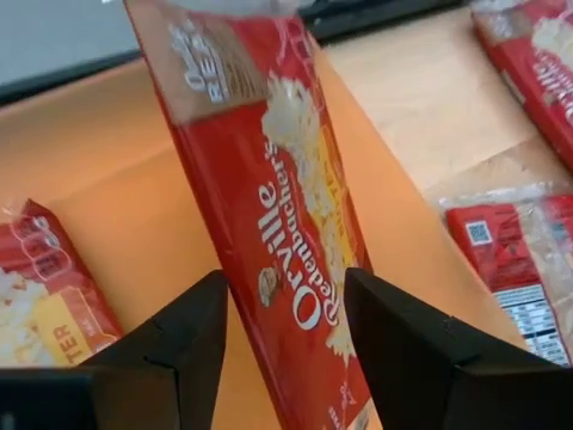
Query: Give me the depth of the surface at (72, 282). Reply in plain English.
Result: It's roughly 15.7cm from the lens.
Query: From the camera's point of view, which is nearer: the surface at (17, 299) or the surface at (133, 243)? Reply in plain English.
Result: Should be the surface at (17, 299).
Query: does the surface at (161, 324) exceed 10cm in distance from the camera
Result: no
